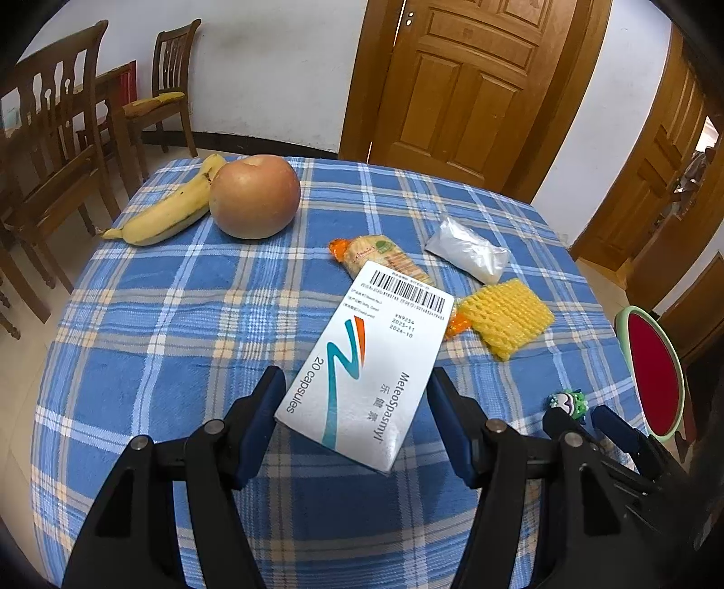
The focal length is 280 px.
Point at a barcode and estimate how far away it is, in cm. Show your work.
Position in the image: (393, 285)
Opposite edges: (372, 275), (443, 306)
Apparent span = √((443 - 372)² + (306 - 275)²) = 77 px
Actual span ≈ 3.6 cm
Distance = focal length · actual span / apparent span = 280 · 3.6 / 77 = 13.1 cm
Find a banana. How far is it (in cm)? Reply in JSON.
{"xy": [187, 203], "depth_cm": 18.4}
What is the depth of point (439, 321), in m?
0.122
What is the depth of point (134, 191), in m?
0.878
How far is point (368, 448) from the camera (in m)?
0.093
